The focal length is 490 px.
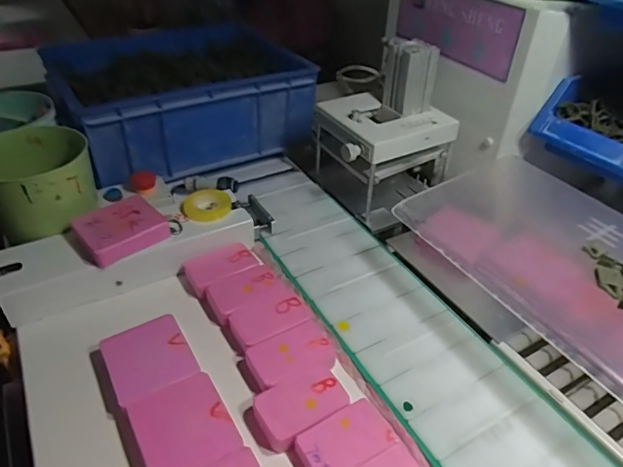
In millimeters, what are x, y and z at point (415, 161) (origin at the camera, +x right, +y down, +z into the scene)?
(131, -90, 608)

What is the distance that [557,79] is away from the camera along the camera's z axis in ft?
1.726

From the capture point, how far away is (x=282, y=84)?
0.688 metres

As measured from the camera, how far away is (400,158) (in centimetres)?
58.3

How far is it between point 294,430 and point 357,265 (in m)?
0.212

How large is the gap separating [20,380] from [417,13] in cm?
64.1

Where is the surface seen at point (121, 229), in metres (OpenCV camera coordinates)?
(-0.187, -0.004, 0.477)

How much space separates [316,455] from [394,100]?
42.3 cm

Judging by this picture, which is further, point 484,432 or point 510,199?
point 510,199

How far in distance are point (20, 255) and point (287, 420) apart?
32.2 centimetres

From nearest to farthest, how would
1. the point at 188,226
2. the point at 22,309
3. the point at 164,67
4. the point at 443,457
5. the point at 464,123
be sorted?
the point at 443,457
the point at 22,309
the point at 188,226
the point at 464,123
the point at 164,67

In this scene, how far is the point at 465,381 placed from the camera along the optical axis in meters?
0.423

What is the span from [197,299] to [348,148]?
234mm

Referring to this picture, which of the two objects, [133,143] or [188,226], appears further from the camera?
[133,143]

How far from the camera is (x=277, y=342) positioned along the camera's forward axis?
434 millimetres

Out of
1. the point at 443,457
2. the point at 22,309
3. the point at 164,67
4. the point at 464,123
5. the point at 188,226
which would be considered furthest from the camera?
the point at 164,67

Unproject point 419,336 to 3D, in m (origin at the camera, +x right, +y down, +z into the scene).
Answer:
(0.102, 0.098, 0.461)

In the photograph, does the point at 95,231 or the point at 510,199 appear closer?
the point at 95,231

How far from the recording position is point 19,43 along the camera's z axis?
101.8 cm

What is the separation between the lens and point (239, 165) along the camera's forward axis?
72.8 cm

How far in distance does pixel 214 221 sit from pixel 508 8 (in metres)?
0.396

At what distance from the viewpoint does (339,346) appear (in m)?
0.455

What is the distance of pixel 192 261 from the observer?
1.693 feet
